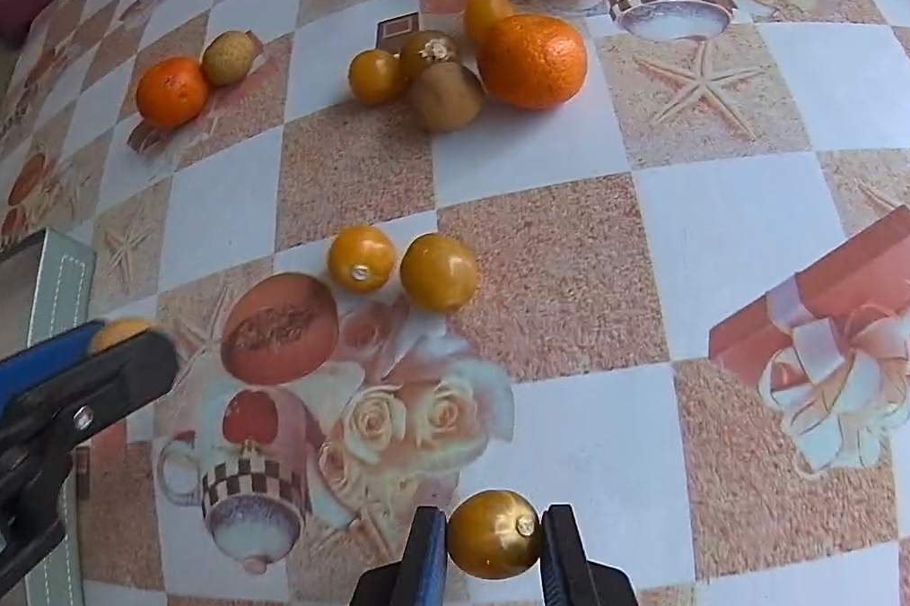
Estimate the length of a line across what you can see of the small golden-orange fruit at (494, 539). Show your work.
True span ≈ 2.0 cm
Edges: (494, 489), (494, 580)
Span in the image = 580 - 489 = 91 px
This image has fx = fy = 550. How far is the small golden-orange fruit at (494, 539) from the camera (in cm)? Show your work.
Depth = focal length * true span / span in the image = 550 * 2.0 / 91 = 12.1 cm
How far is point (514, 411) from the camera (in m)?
0.164
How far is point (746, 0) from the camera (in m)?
0.166
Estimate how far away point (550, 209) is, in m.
0.171
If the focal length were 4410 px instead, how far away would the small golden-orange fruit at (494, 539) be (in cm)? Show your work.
Depth = focal length * true span / span in the image = 4410 * 2.0 / 91 = 96.9 cm
